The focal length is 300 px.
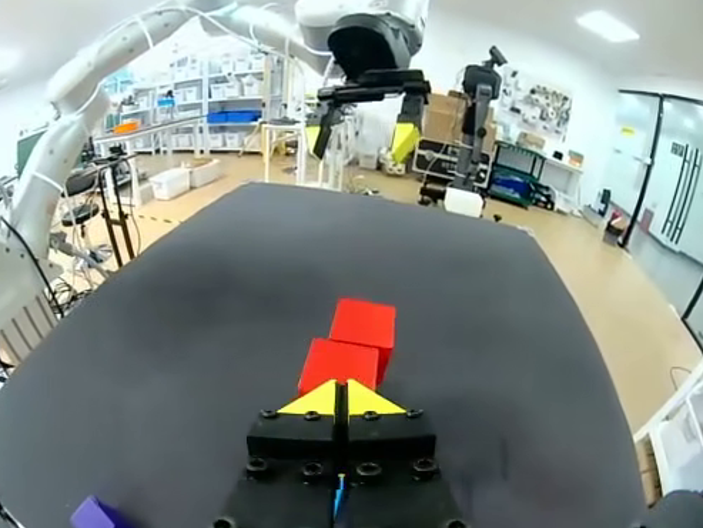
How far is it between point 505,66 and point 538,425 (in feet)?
15.067

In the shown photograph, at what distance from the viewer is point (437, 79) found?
3.464 meters

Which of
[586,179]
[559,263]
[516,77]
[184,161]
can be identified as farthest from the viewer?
[586,179]

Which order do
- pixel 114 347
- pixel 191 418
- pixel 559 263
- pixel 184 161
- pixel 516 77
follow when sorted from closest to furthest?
pixel 191 418 → pixel 114 347 → pixel 559 263 → pixel 184 161 → pixel 516 77

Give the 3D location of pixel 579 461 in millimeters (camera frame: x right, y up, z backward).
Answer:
(207, -176, -167)

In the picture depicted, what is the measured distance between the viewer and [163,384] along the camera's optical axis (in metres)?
0.213

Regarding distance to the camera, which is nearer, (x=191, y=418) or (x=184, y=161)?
(x=191, y=418)

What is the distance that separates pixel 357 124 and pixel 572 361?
13.419 feet

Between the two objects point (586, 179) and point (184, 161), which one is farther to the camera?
point (586, 179)

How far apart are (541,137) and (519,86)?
0.822m

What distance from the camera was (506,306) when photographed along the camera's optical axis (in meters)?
0.364

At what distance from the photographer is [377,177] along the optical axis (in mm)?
3617

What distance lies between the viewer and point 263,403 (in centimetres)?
21.9

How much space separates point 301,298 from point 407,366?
0.142m

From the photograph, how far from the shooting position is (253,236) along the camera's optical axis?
1.493 feet

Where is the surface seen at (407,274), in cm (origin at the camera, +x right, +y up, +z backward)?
(7.5, -1.4, -40.6)

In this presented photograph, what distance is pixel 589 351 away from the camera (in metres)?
0.290

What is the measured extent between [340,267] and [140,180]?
3680 mm

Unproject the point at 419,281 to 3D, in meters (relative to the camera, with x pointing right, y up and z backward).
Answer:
(0.091, -0.023, -0.393)

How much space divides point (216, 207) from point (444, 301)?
448 millimetres

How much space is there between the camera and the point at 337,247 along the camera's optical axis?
0.449m

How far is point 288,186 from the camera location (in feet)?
2.208

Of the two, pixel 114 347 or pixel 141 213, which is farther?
pixel 141 213
